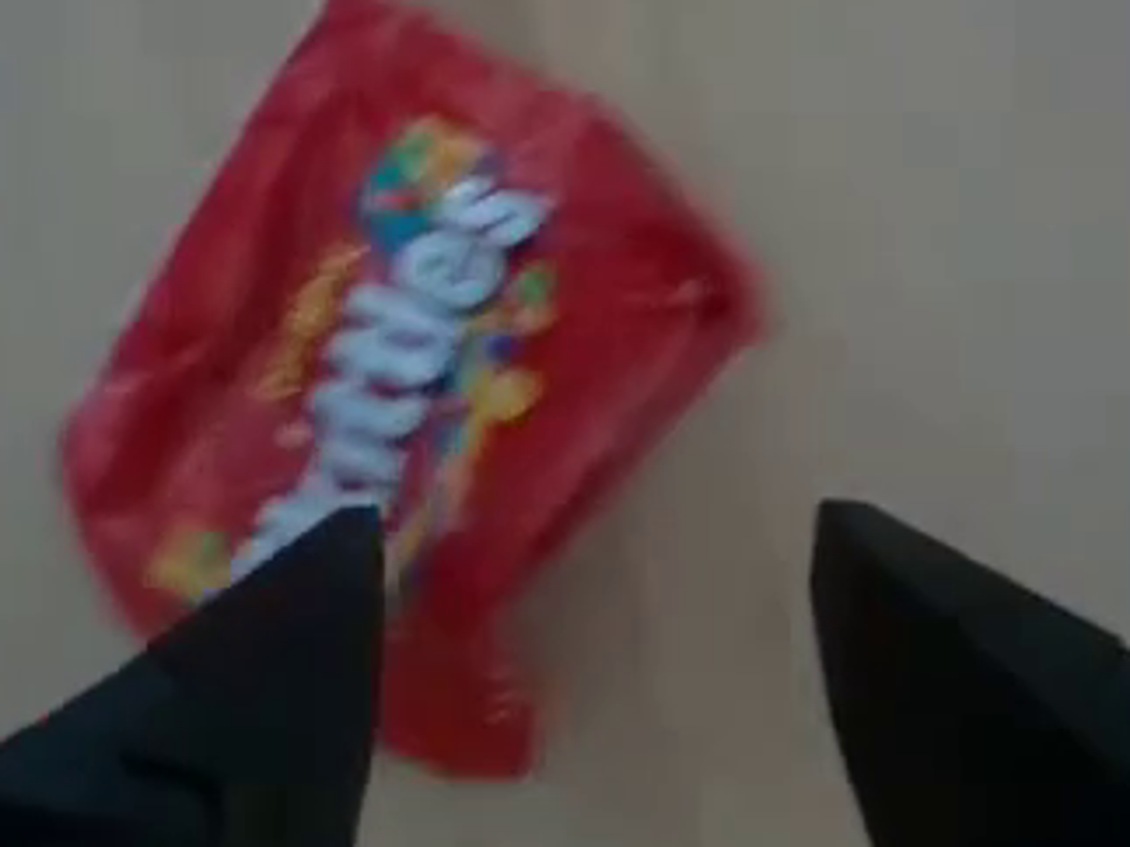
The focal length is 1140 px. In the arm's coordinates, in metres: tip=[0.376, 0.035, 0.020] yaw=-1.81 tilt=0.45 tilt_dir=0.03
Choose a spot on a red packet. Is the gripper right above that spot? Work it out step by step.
Red packet: pixel (404, 351)
Going straight down, the gripper lands at: (583, 534)
Gap right in the picture: about -0.020 m
Gap up in the picture: about 0.020 m
Picture right, in the arm's axes = (cos(yaw), sin(yaw)) = (cos(-1.81), sin(-1.81)) = (-0.237, -0.972)
Picture up, in the arm's axes = (-sin(yaw), cos(yaw)) = (0.972, -0.237)
Move = gap right * picture right + gap up * picture up = -0.020 * (-0.237, -0.972) + 0.020 * (0.972, -0.237) = (0.024, 0.015) m
Target = tip + move = (0.376, 0.035) + (0.024, 0.015) = (0.400, 0.050) m
Length of the move = sqrt(0.024^2 + 0.015^2) = 0.028 m
Lined up (within 0.02 m)? 0.028 >= 0.02, so no
